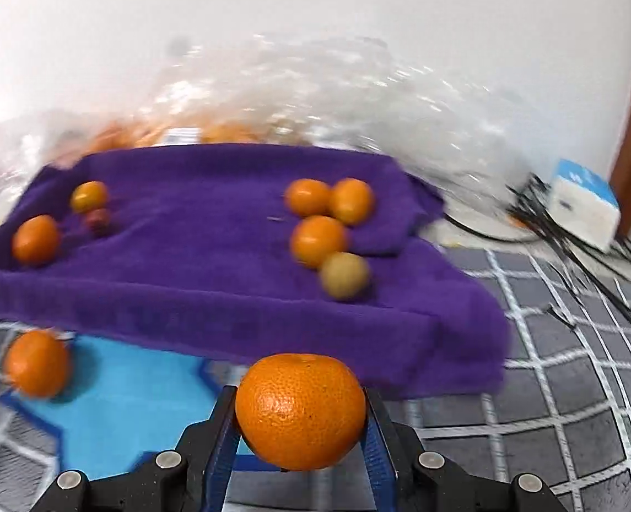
[INFO] camera-to-spot at pixel (227, 318) distance: 146 millimetres
[INFO] camera-to-spot at pixel (54, 263) distance: 206 millimetres
[INFO] camera-to-spot at pixel (279, 356) distance: 104 millimetres
[INFO] camera-to-spot at pixel (540, 377) distance: 155 millimetres
